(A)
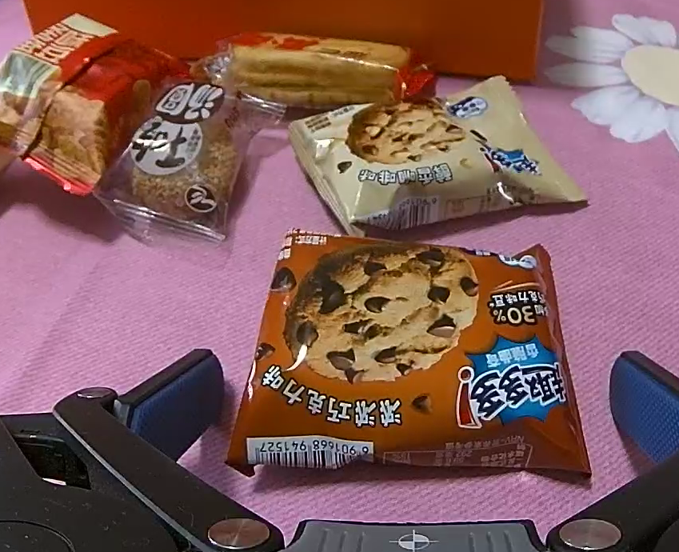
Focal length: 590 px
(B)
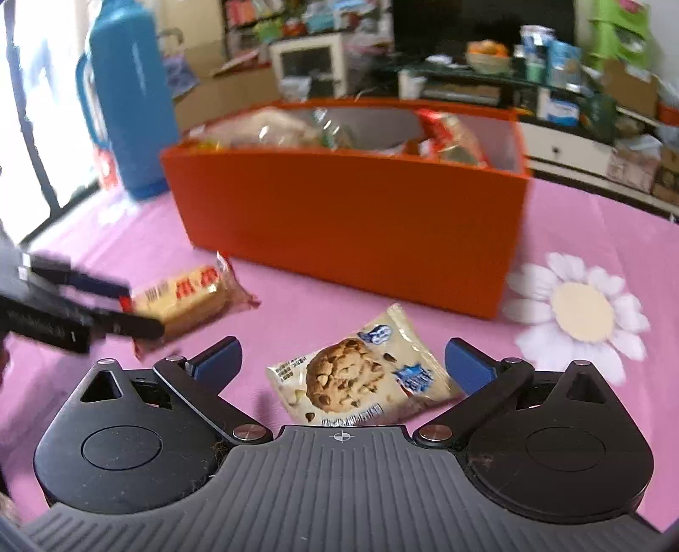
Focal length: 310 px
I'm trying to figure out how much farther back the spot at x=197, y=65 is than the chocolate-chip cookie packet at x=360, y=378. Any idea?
Approximately 161.3 centimetres.
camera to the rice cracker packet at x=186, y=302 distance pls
Approximately 20.2 centimetres.
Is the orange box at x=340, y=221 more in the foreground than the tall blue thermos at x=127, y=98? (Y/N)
Y.
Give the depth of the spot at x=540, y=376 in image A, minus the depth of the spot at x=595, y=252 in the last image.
-10.3 centimetres.
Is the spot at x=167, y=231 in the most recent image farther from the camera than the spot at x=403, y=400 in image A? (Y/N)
Y.
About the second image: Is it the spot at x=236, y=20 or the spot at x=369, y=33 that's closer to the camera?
The spot at x=369, y=33.
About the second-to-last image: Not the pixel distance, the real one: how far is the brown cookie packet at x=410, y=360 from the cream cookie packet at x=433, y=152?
Approximately 7.9 centimetres.
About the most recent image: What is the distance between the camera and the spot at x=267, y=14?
Approximately 158.1 centimetres.
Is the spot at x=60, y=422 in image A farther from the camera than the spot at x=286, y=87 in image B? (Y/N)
N.
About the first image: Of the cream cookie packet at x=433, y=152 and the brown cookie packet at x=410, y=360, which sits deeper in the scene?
The cream cookie packet.
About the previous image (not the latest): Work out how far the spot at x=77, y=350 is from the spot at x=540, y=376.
Approximately 13.5 centimetres.
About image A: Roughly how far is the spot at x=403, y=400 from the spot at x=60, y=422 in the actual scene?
Approximately 7.3 centimetres.
